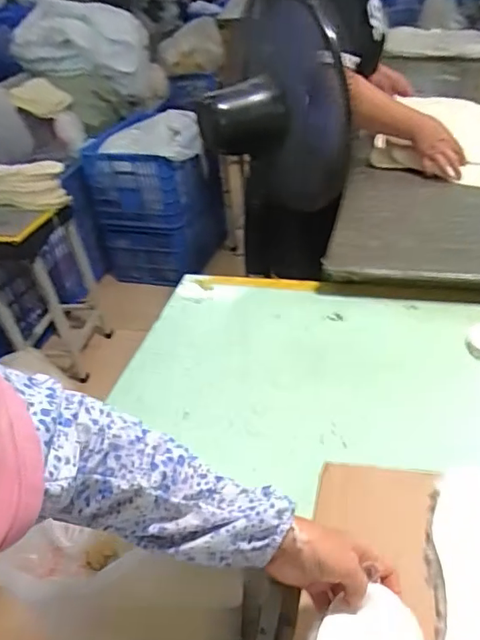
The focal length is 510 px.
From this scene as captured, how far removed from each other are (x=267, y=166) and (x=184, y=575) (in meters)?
0.92

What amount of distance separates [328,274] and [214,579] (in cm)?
74.6

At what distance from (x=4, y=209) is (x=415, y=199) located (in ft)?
4.18

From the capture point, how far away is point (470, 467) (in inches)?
22.08

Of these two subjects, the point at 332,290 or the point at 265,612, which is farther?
the point at 265,612

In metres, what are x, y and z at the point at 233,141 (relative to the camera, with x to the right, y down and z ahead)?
(-0.010, -0.336, 1.024)

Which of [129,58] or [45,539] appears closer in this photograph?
[45,539]

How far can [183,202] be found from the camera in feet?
7.16

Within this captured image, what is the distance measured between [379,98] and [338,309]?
0.59m

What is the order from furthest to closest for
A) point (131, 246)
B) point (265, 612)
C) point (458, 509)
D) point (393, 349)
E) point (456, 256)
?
point (131, 246) → point (265, 612) → point (456, 256) → point (393, 349) → point (458, 509)

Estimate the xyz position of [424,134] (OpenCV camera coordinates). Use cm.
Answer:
(43.5, -42.9, 122.2)

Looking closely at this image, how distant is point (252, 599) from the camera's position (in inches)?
42.68

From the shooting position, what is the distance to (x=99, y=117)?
7.898 feet

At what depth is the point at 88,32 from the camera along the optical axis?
7.957 feet

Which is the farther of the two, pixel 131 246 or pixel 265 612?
pixel 131 246

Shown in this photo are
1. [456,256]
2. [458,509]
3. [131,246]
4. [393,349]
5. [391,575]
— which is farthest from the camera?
[131,246]

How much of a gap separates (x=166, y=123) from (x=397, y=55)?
1.03 metres

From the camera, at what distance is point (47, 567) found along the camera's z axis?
42.80 inches

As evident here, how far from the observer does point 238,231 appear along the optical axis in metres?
2.42

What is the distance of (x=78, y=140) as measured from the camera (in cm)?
214.1

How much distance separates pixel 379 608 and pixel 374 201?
90.3 centimetres

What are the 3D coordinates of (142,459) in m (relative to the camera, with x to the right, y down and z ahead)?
(-0.071, 0.102, 0.363)

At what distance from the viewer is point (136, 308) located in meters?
2.16
